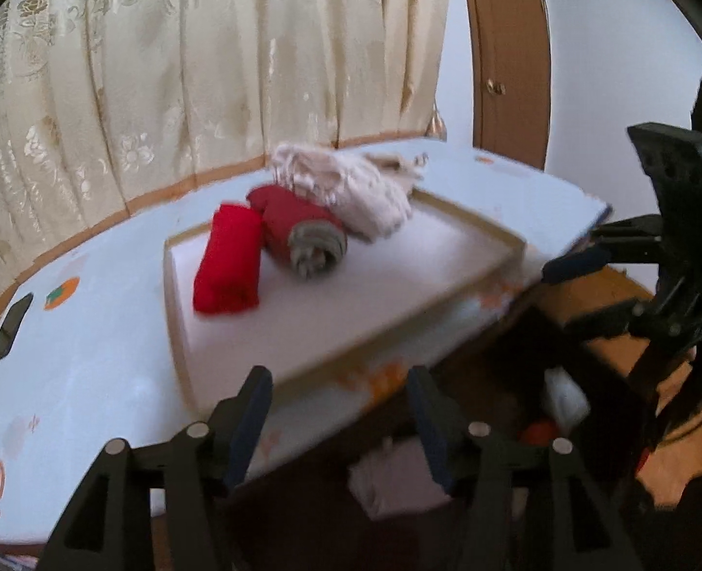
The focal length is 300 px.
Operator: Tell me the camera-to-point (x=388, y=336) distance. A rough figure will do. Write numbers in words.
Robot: Eighteen centimetres
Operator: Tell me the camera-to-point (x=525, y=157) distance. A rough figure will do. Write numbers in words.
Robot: One hundred thirty centimetres
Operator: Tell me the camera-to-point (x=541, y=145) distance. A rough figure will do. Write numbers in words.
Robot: One hundred thirty-six centimetres
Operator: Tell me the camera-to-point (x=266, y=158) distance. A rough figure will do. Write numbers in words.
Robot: Sixty-one centimetres
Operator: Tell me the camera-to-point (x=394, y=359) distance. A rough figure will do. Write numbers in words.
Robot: Nineteen centimetres
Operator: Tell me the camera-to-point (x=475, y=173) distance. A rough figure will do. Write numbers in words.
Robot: Fifty-one centimetres
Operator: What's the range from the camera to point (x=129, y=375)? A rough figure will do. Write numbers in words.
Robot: Eighteen centimetres
